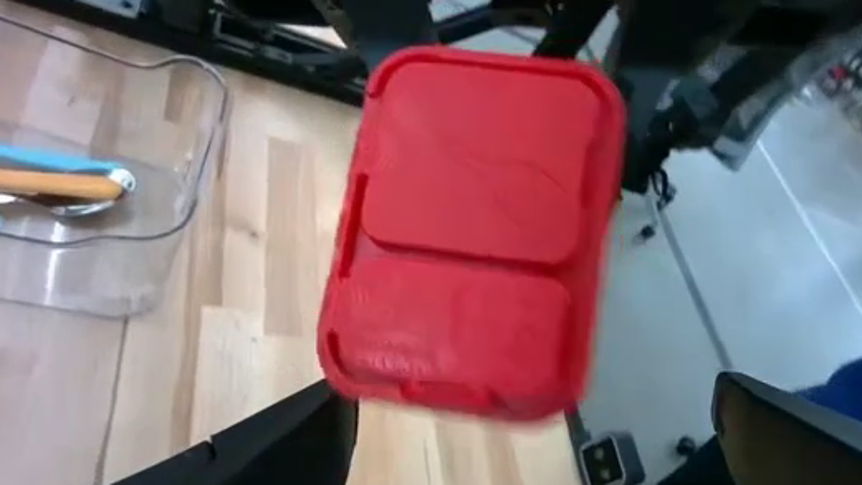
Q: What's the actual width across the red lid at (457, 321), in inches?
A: roughly 1.8 inches
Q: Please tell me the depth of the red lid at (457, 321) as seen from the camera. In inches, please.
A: 3.6 inches, roughly.
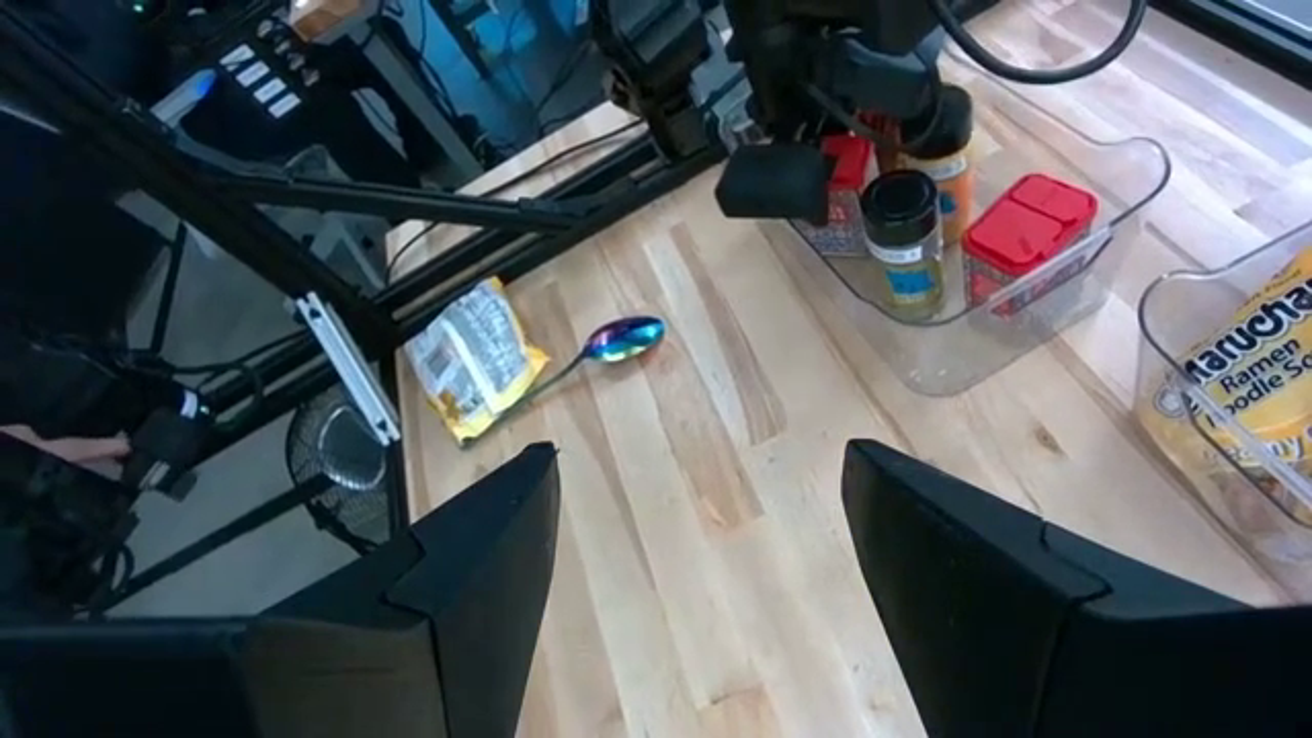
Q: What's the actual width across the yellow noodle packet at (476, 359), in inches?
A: roughly 4.0 inches
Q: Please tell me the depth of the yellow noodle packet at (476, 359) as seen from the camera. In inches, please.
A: 22.5 inches, roughly.
